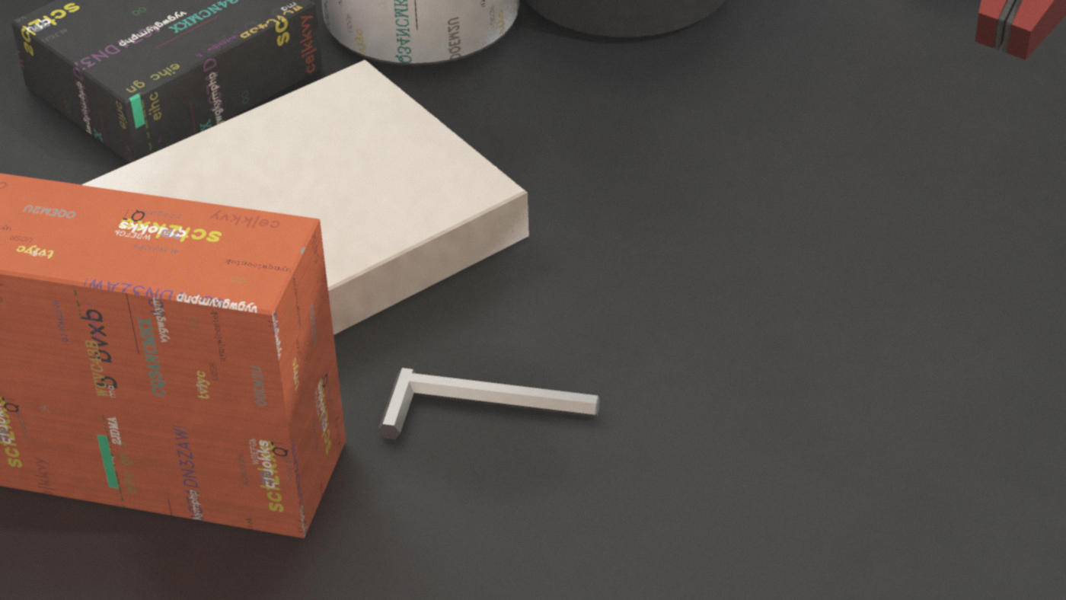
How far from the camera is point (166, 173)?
69.2cm

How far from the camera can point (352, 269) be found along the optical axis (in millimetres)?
653

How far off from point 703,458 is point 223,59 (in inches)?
9.24

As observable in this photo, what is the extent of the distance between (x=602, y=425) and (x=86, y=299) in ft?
0.537

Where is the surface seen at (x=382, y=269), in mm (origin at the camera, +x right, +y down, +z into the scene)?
(-47, -10, 658)

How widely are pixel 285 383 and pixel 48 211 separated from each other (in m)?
0.082

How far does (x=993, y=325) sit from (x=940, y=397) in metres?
0.038

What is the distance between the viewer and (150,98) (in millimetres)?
714

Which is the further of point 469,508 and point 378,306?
point 378,306

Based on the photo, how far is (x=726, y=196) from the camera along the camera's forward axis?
709mm

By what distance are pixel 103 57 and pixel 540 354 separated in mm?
197

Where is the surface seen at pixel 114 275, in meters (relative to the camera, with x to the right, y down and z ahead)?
(-0.111, -0.007, 0.550)

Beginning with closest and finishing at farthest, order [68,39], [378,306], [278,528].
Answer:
[278,528] < [378,306] < [68,39]

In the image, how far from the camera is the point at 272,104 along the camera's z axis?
0.719m

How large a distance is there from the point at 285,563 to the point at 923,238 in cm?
24.2

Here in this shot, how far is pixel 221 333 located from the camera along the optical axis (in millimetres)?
548

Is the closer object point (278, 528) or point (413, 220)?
point (278, 528)

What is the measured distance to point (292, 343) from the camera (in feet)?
1.834

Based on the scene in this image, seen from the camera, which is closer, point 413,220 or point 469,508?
point 469,508

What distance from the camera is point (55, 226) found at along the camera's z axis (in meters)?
0.566

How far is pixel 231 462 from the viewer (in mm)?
582

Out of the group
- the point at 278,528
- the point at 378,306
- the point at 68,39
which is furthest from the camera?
the point at 68,39

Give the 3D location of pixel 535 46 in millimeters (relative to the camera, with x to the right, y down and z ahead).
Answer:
(1, -94, 776)
